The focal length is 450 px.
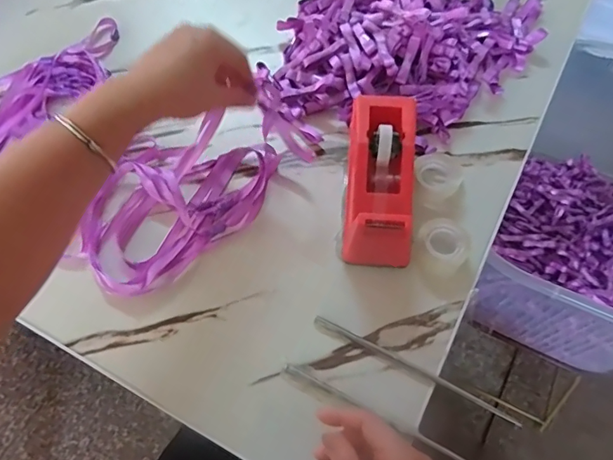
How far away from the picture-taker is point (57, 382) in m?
1.080

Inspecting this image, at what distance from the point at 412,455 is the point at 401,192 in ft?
0.700

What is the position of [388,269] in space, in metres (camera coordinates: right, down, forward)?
(0.076, 0.037, 0.419)

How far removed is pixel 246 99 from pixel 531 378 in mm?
1023

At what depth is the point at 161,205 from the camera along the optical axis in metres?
0.457

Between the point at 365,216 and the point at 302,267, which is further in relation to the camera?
the point at 302,267

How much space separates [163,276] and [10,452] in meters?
0.931

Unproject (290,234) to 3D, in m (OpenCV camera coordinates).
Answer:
(-0.016, 0.005, 0.441)

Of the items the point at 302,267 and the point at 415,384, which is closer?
the point at 415,384

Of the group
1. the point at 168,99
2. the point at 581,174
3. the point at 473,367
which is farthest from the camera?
the point at 473,367

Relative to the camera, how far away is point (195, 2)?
0.615 meters

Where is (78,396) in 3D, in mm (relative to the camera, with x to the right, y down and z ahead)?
(-556, 408, 1060)

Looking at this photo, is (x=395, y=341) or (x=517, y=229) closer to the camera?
(x=395, y=341)

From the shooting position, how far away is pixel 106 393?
106.3cm

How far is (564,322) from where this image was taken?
0.797 m

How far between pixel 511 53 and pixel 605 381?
0.990 meters

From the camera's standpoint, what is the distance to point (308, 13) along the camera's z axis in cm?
59.2

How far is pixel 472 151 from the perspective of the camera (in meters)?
0.495

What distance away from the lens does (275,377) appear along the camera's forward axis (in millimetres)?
374

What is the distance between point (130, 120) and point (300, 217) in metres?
0.188

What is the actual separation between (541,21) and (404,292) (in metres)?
0.421

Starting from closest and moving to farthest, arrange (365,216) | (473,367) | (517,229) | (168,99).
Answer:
1. (168,99)
2. (365,216)
3. (517,229)
4. (473,367)

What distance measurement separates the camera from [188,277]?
0.418 metres
